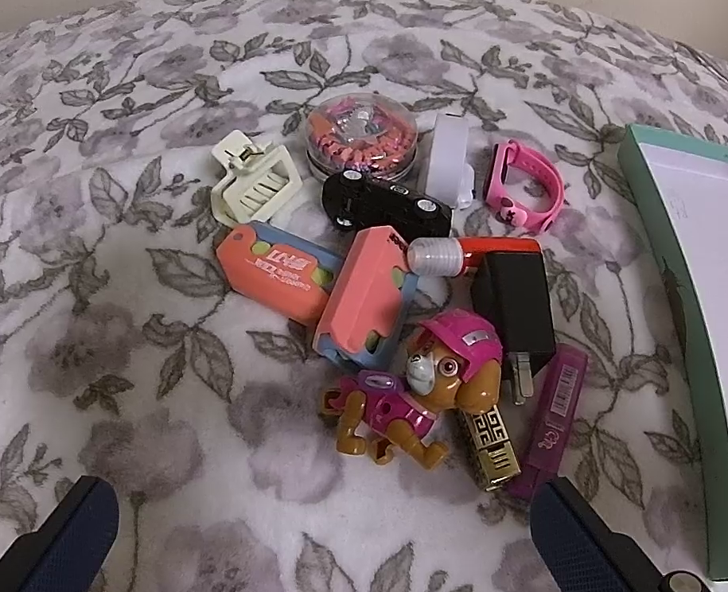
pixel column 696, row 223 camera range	286mm
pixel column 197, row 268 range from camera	268mm
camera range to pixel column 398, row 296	235mm
